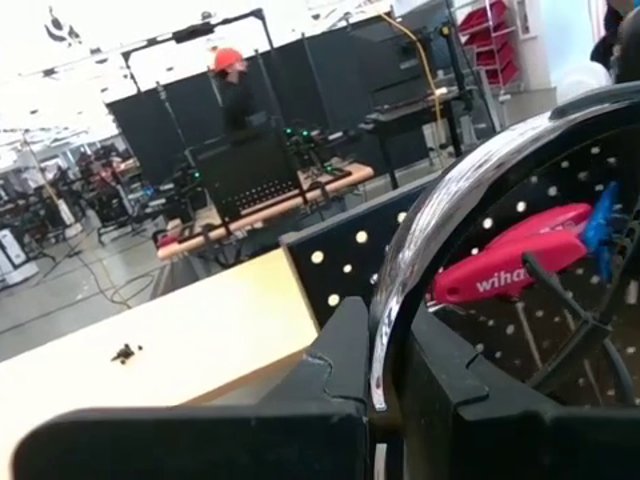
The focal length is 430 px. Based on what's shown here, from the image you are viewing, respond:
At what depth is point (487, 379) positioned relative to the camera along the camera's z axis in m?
0.063

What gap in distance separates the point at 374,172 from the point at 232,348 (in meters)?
1.650

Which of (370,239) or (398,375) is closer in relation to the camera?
(398,375)

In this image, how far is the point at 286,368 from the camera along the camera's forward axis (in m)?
0.985

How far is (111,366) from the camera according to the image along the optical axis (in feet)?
4.005

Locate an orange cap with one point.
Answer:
[228,59]

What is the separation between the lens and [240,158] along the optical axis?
7.683 ft

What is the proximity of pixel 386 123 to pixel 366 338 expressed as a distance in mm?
2511

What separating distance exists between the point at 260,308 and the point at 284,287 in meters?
0.112

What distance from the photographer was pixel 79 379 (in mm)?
1210

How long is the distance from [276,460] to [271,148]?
2.395 metres

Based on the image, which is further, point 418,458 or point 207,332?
point 207,332

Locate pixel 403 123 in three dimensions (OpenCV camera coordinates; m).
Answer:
(0.488, -0.677, 2.484)

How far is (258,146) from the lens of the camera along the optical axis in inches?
92.17

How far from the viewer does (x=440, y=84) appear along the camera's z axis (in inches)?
99.23

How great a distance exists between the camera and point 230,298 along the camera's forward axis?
138.8 centimetres

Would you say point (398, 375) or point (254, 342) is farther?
point (254, 342)

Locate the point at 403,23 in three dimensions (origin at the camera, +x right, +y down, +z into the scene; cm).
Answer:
(48.3, -124.7, 245.7)
